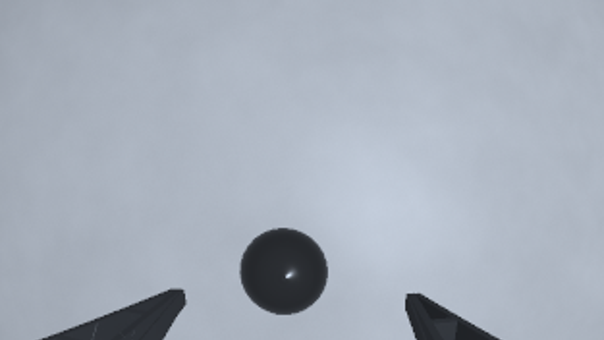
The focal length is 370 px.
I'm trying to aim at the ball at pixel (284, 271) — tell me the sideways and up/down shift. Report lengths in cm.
left 0.4 centimeters, then up 0.5 centimeters
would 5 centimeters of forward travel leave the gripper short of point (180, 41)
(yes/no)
yes
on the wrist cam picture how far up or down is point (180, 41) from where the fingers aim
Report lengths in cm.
up 9.4 centimeters
